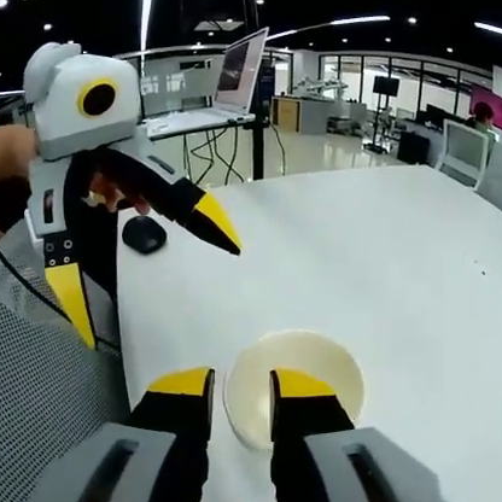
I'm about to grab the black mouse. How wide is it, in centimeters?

5.9 cm

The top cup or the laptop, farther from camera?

the laptop

